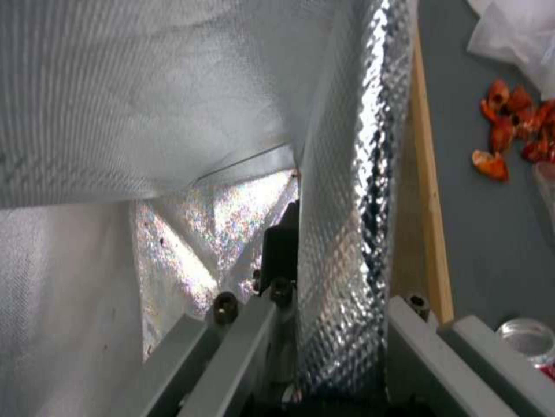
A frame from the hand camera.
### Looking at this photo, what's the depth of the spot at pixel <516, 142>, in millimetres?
402 millimetres

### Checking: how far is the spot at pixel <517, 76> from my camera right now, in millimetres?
449 millimetres

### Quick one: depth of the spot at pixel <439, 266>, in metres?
0.325 metres

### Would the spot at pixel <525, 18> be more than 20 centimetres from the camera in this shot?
yes

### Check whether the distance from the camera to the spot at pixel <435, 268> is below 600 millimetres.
yes

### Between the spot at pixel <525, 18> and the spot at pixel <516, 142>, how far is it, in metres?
0.171 metres

